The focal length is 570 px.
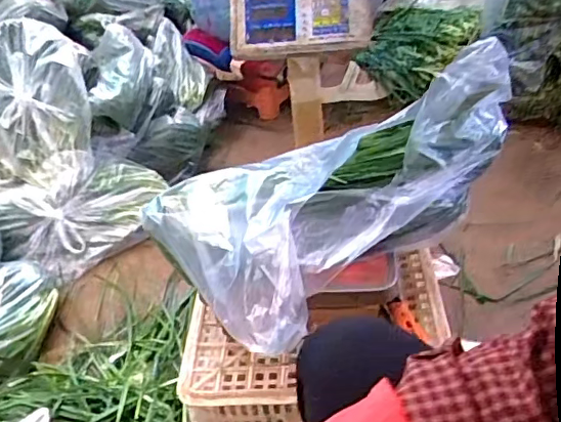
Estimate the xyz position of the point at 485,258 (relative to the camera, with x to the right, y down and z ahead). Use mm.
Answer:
(403, 93, 1114)

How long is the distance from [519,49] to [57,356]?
48.01 inches

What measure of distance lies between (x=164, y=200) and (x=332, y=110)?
98.9cm

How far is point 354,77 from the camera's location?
168.5 cm

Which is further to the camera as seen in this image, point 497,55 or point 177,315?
point 177,315

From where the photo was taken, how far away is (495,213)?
127.5cm

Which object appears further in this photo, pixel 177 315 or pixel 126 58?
pixel 126 58

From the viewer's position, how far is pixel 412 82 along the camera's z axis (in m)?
1.619

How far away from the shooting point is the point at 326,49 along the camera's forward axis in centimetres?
96.4

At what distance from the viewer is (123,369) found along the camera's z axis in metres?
1.010

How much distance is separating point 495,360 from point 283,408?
1.416ft

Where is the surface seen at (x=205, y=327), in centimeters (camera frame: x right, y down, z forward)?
(-11.7, 18.1, 88.2)

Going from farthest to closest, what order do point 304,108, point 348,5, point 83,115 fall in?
point 83,115, point 304,108, point 348,5

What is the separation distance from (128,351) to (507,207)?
34.99 inches

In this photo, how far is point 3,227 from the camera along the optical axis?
121.9 centimetres

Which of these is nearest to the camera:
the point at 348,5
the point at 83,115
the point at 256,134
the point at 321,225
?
the point at 321,225

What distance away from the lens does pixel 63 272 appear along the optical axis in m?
1.247

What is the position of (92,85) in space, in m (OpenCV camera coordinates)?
(-0.459, -0.306, 1.387)

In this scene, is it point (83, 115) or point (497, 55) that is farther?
point (83, 115)

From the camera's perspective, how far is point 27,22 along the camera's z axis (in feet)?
4.469

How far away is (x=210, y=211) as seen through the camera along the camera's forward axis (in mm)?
761

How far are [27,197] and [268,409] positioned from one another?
77.7 cm

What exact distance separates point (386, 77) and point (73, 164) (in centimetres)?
91.6
